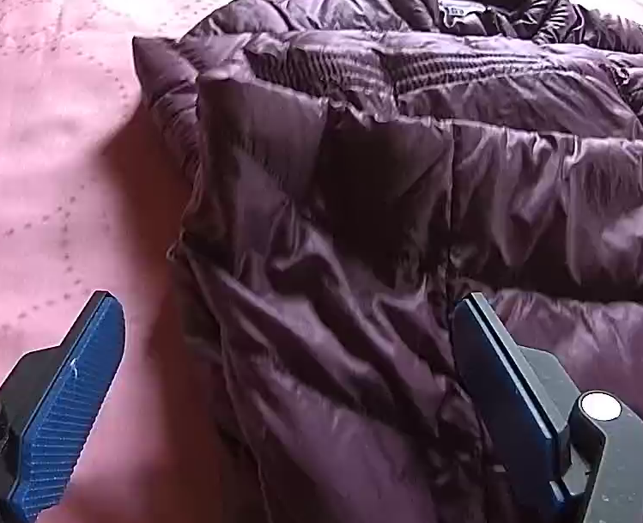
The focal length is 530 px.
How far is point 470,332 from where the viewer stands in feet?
0.357

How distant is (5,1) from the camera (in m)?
0.333

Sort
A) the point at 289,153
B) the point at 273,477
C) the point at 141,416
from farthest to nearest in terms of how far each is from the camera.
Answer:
the point at 141,416
the point at 289,153
the point at 273,477

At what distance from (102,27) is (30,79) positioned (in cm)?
7.0

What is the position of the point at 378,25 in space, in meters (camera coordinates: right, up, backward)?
(0.038, 0.150, -0.316)

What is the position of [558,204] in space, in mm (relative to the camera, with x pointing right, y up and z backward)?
(79, 16, -164)

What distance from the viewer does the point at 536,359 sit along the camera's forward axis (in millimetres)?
94

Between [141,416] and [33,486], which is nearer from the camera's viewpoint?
[33,486]

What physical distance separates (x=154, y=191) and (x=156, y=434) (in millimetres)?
122

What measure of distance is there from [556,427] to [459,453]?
67mm

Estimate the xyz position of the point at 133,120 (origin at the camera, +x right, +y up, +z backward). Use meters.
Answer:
(-0.107, 0.078, -0.280)

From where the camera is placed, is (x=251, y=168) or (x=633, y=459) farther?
(x=251, y=168)

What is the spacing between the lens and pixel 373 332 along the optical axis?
14.4 centimetres

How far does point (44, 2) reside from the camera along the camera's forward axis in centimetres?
33.6

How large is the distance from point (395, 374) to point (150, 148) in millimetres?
190

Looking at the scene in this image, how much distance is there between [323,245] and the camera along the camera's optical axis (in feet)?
0.507

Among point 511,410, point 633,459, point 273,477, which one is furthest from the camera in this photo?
point 273,477

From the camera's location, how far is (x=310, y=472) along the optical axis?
12.3cm

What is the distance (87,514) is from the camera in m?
0.157

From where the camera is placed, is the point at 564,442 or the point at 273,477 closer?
the point at 564,442

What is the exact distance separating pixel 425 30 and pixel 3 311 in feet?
0.989

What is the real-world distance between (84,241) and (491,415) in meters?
0.201

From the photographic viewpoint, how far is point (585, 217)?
16.4 cm
